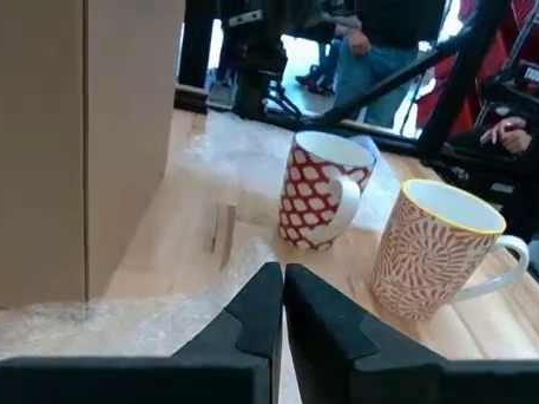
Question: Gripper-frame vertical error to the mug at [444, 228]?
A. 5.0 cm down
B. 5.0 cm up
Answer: A. 5.0 cm down

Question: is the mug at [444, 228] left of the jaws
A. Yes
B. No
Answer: B. No

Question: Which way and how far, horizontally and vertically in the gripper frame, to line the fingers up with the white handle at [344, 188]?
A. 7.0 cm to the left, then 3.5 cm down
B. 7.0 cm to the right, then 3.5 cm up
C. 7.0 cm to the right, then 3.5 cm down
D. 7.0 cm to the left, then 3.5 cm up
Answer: C. 7.0 cm to the right, then 3.5 cm down

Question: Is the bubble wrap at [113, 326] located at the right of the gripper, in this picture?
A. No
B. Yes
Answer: A. No

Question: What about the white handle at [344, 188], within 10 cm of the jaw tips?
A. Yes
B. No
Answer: B. No

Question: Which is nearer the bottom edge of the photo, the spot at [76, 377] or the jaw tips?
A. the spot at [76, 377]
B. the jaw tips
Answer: A. the spot at [76, 377]

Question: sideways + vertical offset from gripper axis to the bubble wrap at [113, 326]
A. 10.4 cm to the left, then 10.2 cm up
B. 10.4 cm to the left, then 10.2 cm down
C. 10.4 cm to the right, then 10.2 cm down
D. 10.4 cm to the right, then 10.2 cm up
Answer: B. 10.4 cm to the left, then 10.2 cm down

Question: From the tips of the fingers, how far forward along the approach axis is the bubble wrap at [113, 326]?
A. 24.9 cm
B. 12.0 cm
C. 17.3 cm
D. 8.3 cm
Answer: B. 12.0 cm

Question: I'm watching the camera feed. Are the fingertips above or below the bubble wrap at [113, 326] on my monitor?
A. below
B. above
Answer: B. above

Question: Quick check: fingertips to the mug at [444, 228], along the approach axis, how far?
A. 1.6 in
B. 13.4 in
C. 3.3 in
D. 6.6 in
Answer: D. 6.6 in

